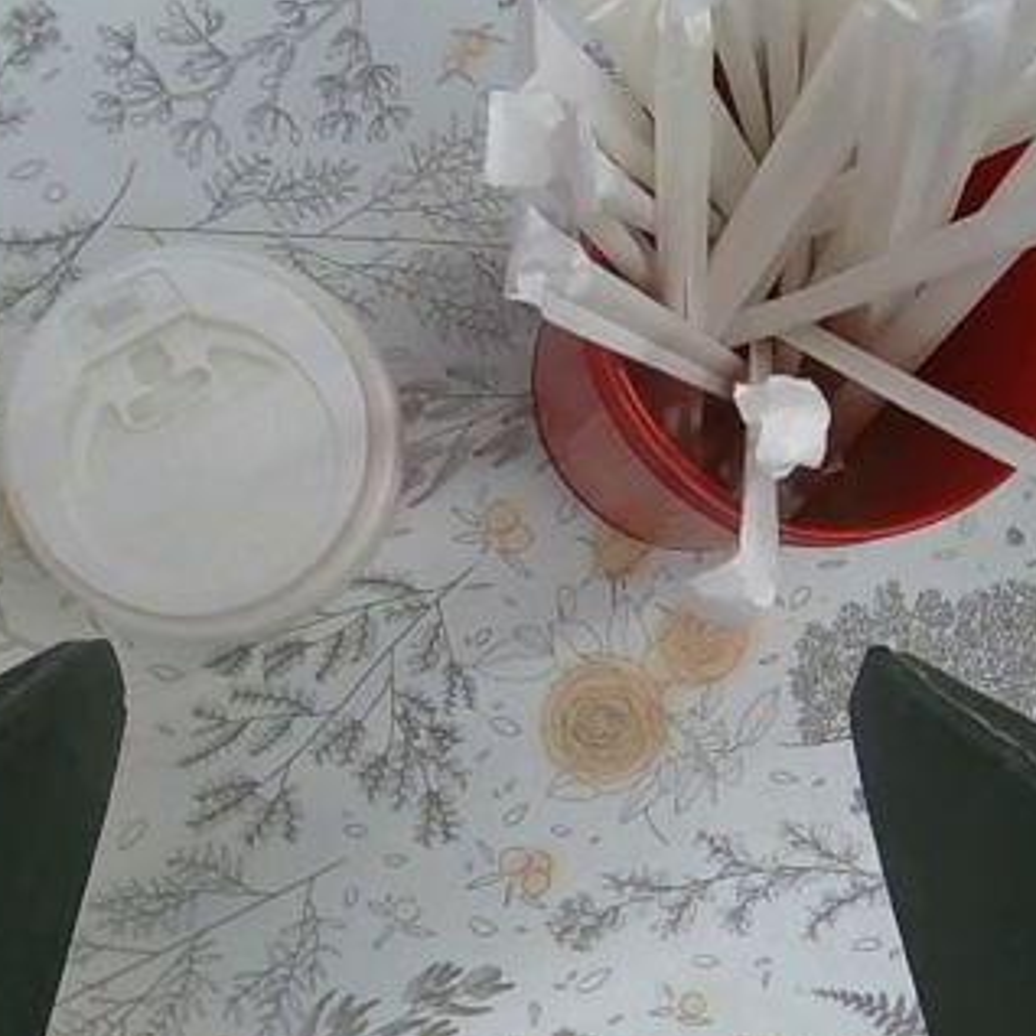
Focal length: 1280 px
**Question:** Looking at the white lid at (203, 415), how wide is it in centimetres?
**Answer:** 8.6 cm

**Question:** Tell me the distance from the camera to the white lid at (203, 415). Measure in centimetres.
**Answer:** 27.8 cm

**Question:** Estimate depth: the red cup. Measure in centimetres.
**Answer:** 27.5 cm

